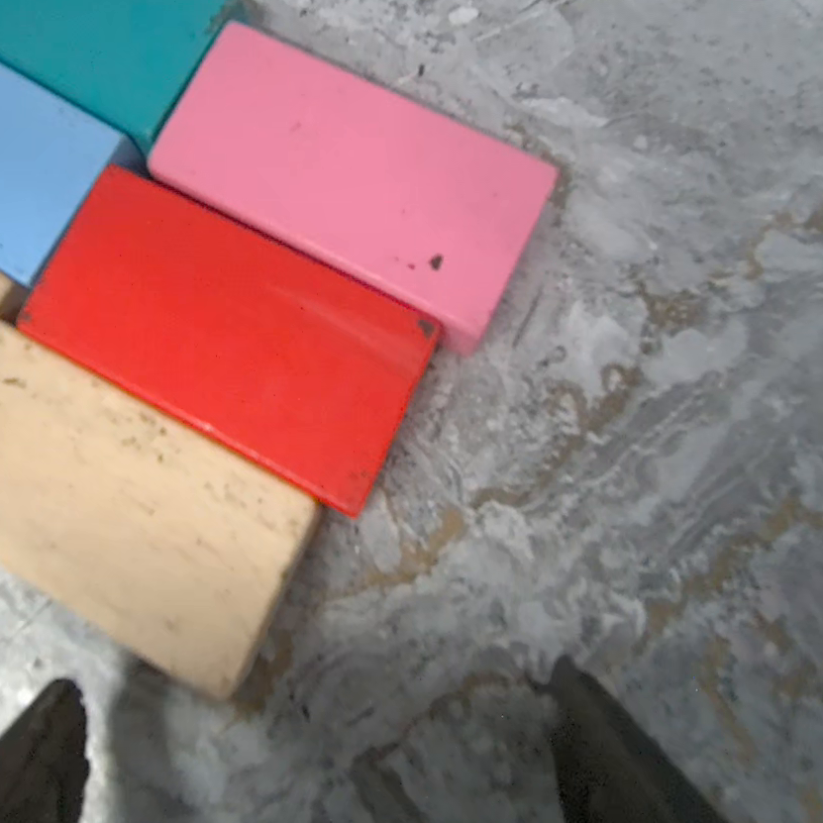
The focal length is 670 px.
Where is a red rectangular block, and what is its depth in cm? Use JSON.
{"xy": [244, 337], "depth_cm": 10.0}
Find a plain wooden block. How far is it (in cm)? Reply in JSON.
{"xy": [111, 506], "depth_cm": 9.6}
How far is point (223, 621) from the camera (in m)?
0.09
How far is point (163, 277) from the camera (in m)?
0.10
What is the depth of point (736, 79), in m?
0.12
